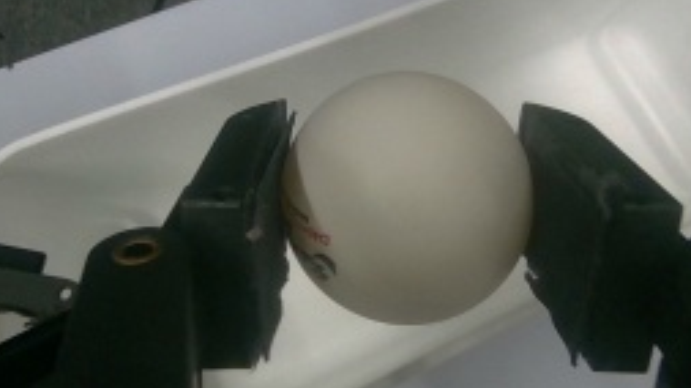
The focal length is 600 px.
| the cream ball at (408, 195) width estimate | 1.5 inches |
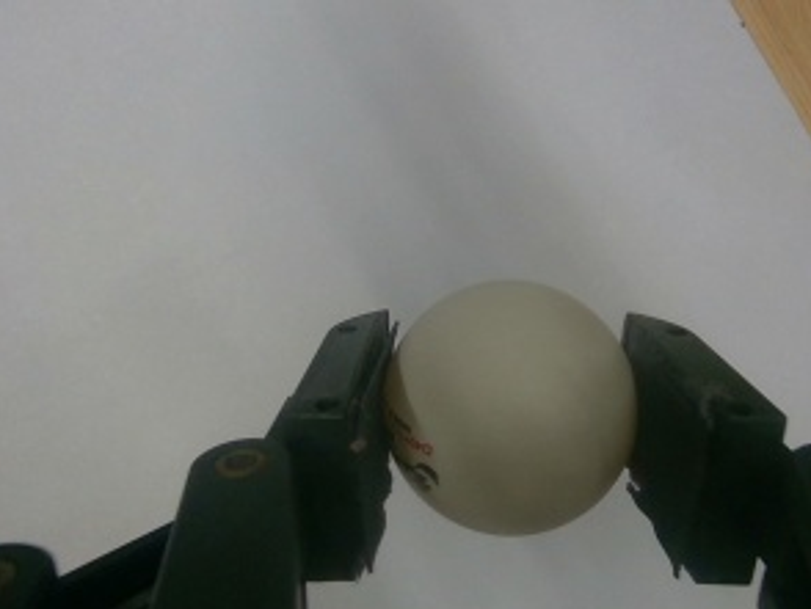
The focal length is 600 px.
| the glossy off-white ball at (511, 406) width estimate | 1.4 inches |
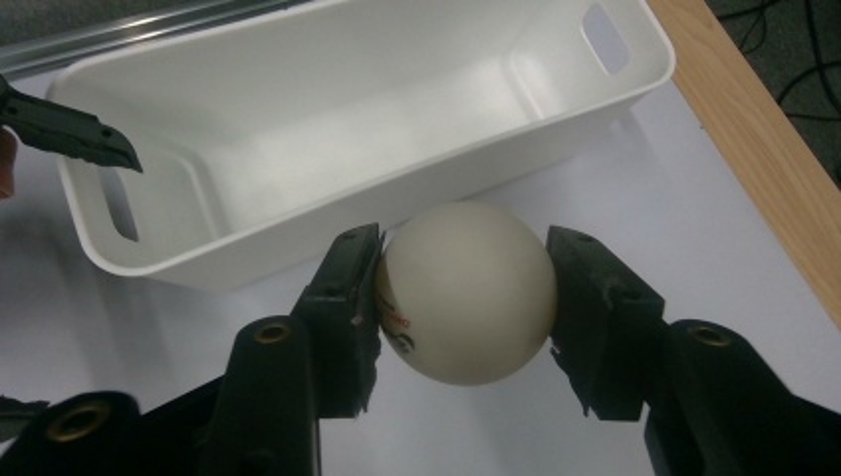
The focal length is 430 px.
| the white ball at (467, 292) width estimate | 1.4 inches |
